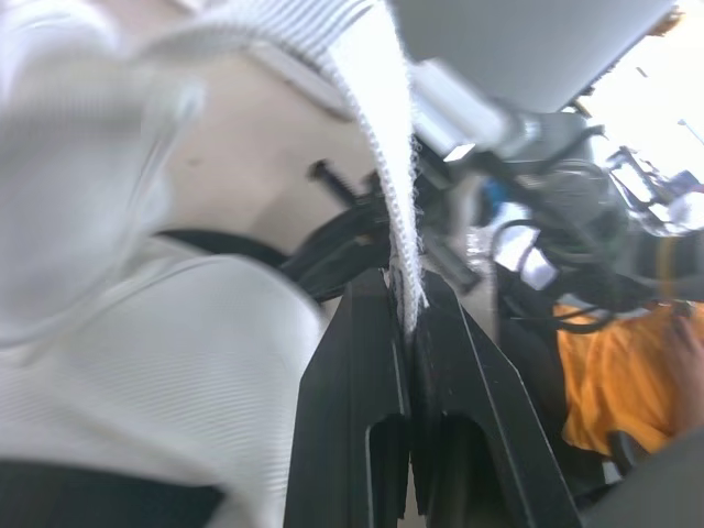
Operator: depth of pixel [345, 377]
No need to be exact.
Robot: About 6 centimeters.
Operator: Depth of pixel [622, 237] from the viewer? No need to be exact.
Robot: About 32 centimeters.
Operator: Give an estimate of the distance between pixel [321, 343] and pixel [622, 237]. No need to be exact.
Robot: About 32 centimeters.
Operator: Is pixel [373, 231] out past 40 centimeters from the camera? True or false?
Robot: False.
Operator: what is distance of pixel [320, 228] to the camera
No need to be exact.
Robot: About 22 centimeters.
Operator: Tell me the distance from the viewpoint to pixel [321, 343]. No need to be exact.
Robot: About 7 centimeters.
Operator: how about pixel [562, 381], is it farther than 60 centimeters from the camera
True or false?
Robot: True.
